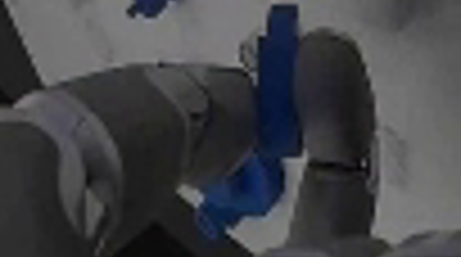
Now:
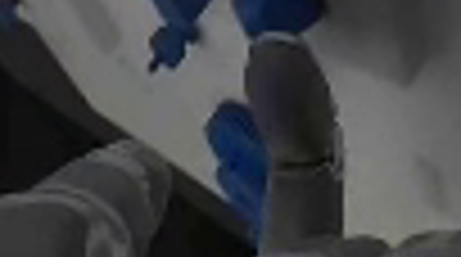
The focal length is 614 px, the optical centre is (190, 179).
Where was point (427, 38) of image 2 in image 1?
out of view
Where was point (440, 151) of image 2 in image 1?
[411, 119]
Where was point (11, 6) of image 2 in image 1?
out of view
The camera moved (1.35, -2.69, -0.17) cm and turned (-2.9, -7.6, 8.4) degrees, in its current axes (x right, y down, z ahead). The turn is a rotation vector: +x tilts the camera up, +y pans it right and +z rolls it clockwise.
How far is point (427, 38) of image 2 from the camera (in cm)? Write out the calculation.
Match in image 1: out of view, so can't triangulate
Depth ≈ 13.5 cm
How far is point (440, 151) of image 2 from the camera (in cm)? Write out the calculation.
Match in image 1: (411, 119)
Lens distortion: too large to triangulate
Depth ≈ 16.3 cm
